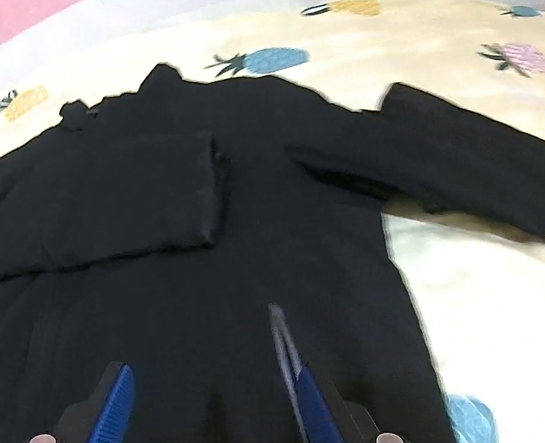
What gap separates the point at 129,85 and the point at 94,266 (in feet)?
1.41

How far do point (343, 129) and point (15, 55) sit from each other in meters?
0.81

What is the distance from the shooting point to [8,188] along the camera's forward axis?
0.31m

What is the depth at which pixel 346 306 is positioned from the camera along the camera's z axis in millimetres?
212

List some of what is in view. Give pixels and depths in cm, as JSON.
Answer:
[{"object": "black long-sleeved garment", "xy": [156, 307], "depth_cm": 22.7}, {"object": "pineapple-print yellow bedsheet", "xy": [517, 307], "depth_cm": 23.1}]

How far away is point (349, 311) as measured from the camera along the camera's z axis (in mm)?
209

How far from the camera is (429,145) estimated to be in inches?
11.58

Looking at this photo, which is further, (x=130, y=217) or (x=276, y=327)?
(x=130, y=217)

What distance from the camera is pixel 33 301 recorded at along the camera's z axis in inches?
9.78

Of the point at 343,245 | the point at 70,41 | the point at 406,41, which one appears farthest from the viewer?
the point at 70,41

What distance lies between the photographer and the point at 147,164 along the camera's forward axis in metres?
0.30

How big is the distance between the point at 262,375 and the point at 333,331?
4.7 centimetres

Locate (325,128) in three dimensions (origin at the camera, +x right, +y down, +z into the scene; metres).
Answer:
(0.049, -0.084, 0.325)

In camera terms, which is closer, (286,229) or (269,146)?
(286,229)

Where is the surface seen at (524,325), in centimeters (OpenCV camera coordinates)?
(19.0, 6.5, 22.0)

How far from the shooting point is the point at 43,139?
1.403ft

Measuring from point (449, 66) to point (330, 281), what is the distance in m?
0.48

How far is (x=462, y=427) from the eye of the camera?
182 millimetres
